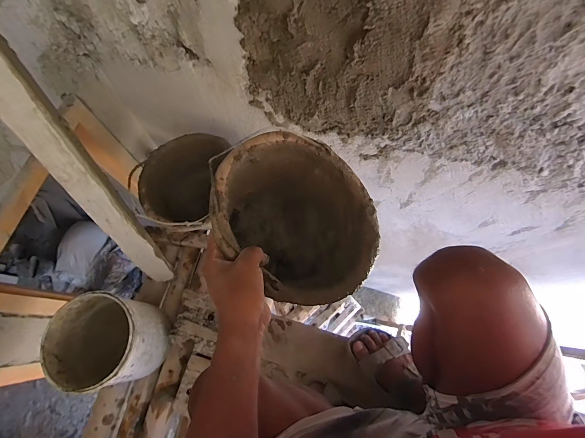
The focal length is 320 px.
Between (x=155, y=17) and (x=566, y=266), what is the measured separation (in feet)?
4.540

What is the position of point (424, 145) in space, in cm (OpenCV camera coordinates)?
(30.4, -16.9, 72.9)

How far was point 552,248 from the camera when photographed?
3.371 feet

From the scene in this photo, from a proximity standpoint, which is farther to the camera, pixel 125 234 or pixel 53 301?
pixel 53 301

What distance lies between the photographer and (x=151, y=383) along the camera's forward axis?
78.9cm

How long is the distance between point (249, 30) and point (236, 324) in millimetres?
508

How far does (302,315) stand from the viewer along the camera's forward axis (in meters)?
0.947

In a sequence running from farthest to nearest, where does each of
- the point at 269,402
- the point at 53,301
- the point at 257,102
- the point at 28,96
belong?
the point at 53,301 → the point at 257,102 → the point at 28,96 → the point at 269,402

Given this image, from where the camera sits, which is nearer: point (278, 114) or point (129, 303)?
point (129, 303)

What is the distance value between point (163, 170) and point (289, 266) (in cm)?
46.3

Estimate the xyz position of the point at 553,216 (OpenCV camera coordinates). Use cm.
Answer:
(69.1, -0.7, 84.2)

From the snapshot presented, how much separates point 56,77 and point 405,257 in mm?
1390

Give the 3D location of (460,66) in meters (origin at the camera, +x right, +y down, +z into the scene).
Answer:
(0.283, -0.257, 0.535)

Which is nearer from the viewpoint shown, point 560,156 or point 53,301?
point 560,156

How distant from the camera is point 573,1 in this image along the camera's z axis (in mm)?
402

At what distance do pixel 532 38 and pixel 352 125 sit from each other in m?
0.342

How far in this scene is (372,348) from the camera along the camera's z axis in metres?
0.675

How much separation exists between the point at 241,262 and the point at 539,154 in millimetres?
672

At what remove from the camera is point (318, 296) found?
16.48 inches

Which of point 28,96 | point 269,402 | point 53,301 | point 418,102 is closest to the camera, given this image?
point 269,402

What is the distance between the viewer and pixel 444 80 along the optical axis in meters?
0.570

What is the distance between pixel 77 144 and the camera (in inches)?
20.57

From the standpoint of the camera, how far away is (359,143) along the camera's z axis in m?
0.781
